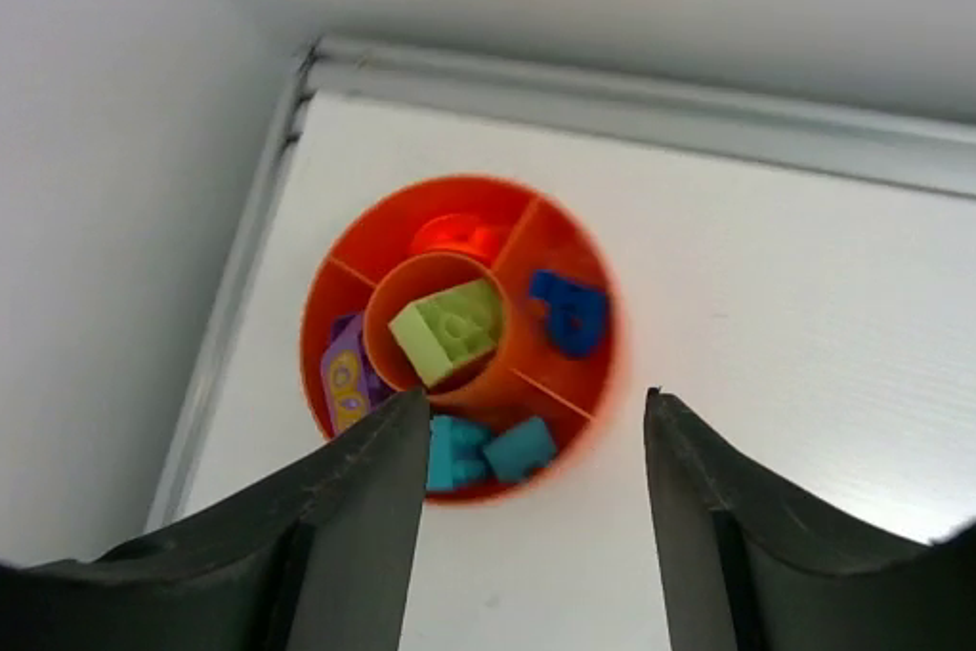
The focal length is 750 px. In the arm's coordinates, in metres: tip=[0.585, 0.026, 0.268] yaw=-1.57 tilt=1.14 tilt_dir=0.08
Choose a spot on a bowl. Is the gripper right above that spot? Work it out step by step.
Bowl: pixel (594, 392)
Going straight down, the gripper lands at: (637, 473)
Offset right in the picture ~ -0.012 m
Offset up in the picture ~ 0.032 m
Picture right, in the arm's axes = (cos(yaw), sin(yaw)) = (cos(-1.57), sin(-1.57)) = (0.001, -1.000)
Picture up, in the arm's axes = (-sin(yaw), cos(yaw)) = (1.000, 0.001)
Move = offset right * picture right + offset up * picture up = -0.012 * (0.001, -1.000) + 0.032 * (1.000, 0.001) = (0.032, 0.012) m
Goal = tip + move = (0.585, 0.026) + (0.032, 0.012) = (0.617, 0.038) m
Distance to move = sqrt(0.032**2 + 0.012**2) = 0.034 m
Lined up (within 0.02 m)? 0.034 >= 0.02, so no
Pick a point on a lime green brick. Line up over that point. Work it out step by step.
Lime green brick: pixel (444, 331)
Going straight down, the gripper lands at: (637, 473)
Offset right in the picture ~ -0.069 m
Offset up in the picture ~ 0.053 m
Picture right, in the arm's axes = (cos(yaw), sin(yaw)) = (cos(-1.57), sin(-1.57)) = (0.001, -1.000)
Picture up, in the arm's axes = (-sin(yaw), cos(yaw)) = (1.000, 0.001)
Move = offset right * picture right + offset up * picture up = -0.069 * (0.001, -1.000) + 0.053 * (1.000, 0.001) = (0.053, 0.069) m
Goal = tip + move = (0.585, 0.026) + (0.053, 0.069) = (0.638, 0.095) m
Distance to move = sqrt(0.053**2 + 0.069**2) = 0.087 m
Lined up before the move (within 0.02 m)? 0.087 >= 0.02, so no
